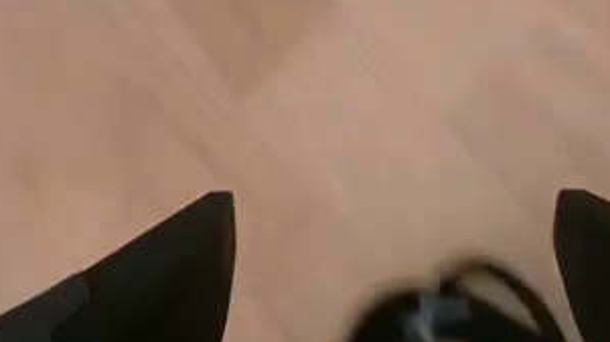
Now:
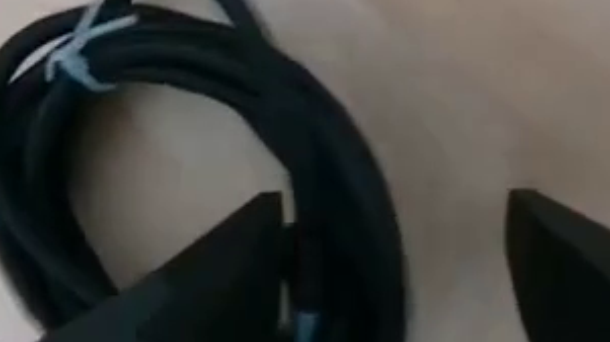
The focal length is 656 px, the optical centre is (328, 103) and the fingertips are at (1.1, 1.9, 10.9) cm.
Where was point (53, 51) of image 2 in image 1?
[414, 323]
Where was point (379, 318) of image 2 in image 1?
out of view
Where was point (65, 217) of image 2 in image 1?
out of view
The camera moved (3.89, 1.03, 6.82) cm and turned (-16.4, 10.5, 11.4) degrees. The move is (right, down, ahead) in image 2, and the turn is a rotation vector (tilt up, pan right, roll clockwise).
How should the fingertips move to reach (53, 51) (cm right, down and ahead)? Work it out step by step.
Match in image 1: (414, 323)
Lens distortion: small
Without the rotation = (414, 323) rotated by (16.4, -10.5, -11.4) degrees = (313, 119)
Shift in x = 313 - 53 = 260 px
Pixels from centre = 313 - 328 = -15 px
Depth = (focal length * move right - pixels from centre * move ahead) / shift = (656 * 3.89 - (-15) * 6.82) / 260 = (2551.84 - (-102.3)) / 260 = 2654.14 / 260 = 10.2 cm
Right of the camera = (x - centre x) * depth / focal length = (53 - 328) * 10.2 / 656 = -4.3 cm
Down from the camera = (y - centre y) * depth / focal length = (51 - 103) * 10.2 / 656 = -0.8 cm
From the fingertips = (right, down, depth) - fingertips = (-4.3, -0.8, 10.2) - (1.1, 1.9, 10.9) = (-5.4, -2.7, -0.7) cm
Would the fingertips close on that exact spot? no
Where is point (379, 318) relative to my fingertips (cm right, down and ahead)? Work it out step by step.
Match in image 1: out of view, so can't triangulate
Depth ≈ 10.1 cm
Right of the camera = (x - centre x) * depth / focal length = (379 - 328) * 10.1 / 656 = 0.8 cm
Down from the camera = (y - centre y) * depth / focal length = (318 - 103) * 10.1 / 656 = 3.3 cm
From the fingertips = (right, down, depth) - fingertips = (0.8, 3.3, 10.1) - (1.1, 1.9, 10.9) = (-0.3, 1.4, -0.8) cm
Would the fingertips close on that exact spot? maybe
